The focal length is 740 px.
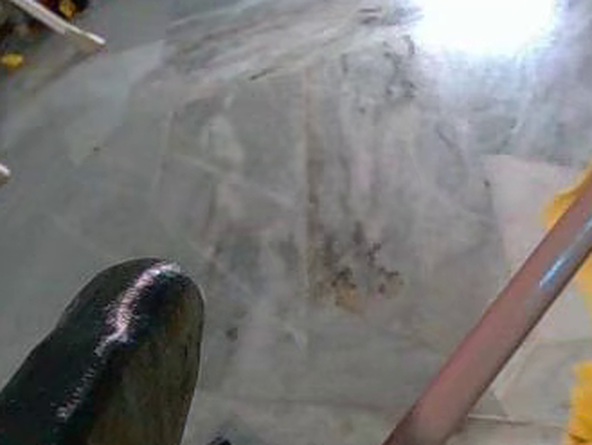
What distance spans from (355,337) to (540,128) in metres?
0.515

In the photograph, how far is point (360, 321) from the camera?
1066 millimetres

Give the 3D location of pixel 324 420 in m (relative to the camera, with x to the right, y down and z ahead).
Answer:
(0.039, 0.268, 0.966)

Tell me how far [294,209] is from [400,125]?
0.269m

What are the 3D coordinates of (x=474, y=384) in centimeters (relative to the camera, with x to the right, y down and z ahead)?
(3.3, 3.0, 13.0)

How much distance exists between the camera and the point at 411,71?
149.3cm

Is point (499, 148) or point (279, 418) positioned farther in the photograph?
point (499, 148)

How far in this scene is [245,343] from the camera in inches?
43.84

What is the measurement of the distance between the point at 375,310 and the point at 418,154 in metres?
0.355

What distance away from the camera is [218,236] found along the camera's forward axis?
1.313m

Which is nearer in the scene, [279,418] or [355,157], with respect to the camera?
[279,418]

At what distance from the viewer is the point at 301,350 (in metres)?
1.065

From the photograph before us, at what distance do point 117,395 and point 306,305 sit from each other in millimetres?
1060

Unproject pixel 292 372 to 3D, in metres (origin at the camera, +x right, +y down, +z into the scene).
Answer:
(-0.005, 0.217, 1.043)

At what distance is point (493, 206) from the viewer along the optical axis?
45.07 inches

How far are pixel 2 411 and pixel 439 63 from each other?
1.484 meters

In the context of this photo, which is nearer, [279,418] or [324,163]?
[279,418]

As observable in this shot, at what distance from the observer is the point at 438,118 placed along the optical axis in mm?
1354

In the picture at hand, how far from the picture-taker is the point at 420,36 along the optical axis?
1.569 metres

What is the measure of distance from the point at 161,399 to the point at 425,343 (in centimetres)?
94.7

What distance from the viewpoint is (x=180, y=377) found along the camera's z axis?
0.094 m
